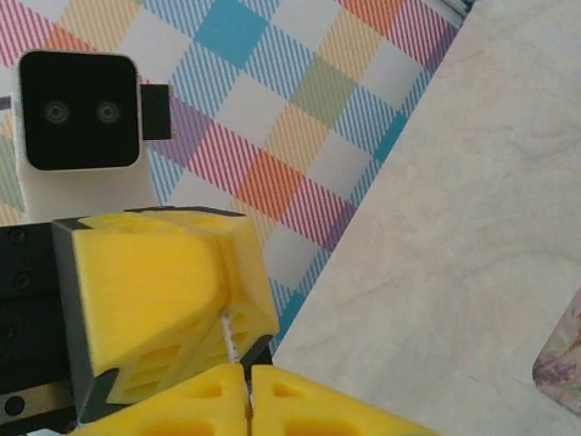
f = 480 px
What depth does the camera see the key @ <225, 334> at?
[A] 10.8 centimeters
[B] 18.2 centimeters
[C] 6.4 centimeters
[D] 30.7 centimeters
A
The key @ <225, 334>, left or right of the fingertips, and how much?
Left 0.5 centimeters
